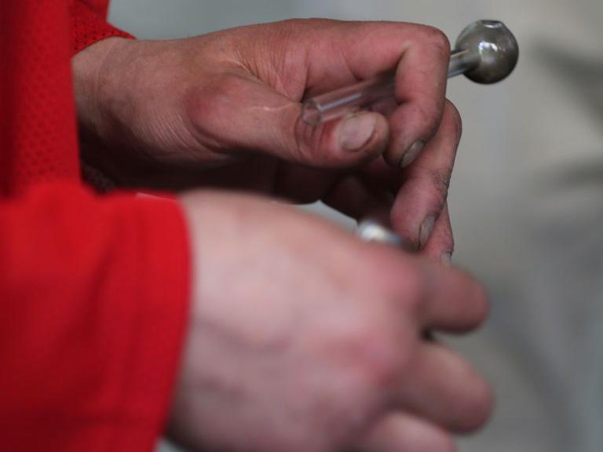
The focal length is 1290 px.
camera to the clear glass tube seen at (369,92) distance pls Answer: 51.4 cm
